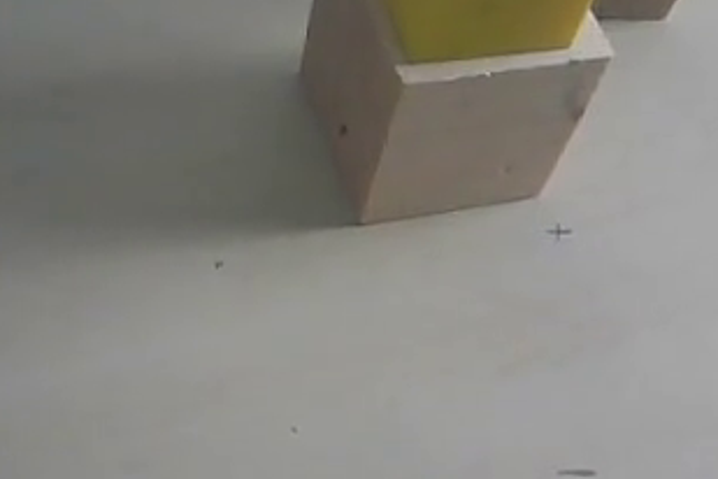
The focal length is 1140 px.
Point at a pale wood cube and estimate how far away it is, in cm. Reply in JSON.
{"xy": [433, 138], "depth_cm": 40.3}
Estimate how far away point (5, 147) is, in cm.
42.7
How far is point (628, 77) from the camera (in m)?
0.51
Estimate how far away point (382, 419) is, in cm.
40.5
